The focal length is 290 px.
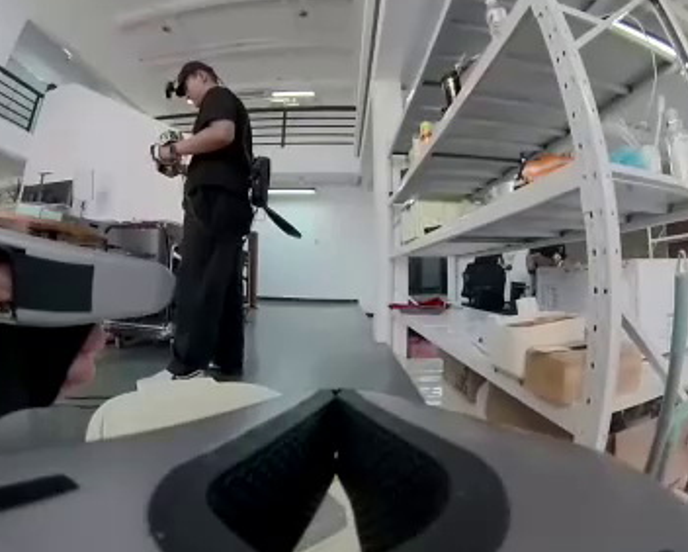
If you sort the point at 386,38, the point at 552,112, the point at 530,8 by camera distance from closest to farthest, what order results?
the point at 530,8 → the point at 552,112 → the point at 386,38

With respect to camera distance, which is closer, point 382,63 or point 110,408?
point 110,408

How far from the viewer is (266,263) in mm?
4980

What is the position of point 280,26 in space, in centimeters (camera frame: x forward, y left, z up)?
(440.2, 118.7, 472.5)

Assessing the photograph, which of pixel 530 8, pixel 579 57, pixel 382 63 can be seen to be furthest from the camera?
pixel 382 63

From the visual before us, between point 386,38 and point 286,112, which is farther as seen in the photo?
point 286,112

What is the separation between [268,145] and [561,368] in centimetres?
491.7

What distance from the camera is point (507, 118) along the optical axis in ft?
3.09

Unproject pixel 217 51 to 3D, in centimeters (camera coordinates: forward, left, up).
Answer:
(484.9, 263.7, 466.0)

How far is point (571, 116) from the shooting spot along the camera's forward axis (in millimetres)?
396

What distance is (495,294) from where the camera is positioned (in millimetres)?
2882

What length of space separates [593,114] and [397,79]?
7.680ft

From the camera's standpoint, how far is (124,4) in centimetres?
316.8

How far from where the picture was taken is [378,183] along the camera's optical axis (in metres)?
2.26

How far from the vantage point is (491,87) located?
0.76m

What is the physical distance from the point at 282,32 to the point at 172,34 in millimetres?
2240

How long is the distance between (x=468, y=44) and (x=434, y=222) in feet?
2.69

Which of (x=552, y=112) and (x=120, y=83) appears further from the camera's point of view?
(x=120, y=83)

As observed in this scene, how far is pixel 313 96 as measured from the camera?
5.96 meters

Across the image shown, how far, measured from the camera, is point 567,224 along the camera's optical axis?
82.7 cm

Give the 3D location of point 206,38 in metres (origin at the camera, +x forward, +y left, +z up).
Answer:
(4.461, 2.756, 4.724)

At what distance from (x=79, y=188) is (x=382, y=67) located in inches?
153.45

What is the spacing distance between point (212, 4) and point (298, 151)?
3.27 metres
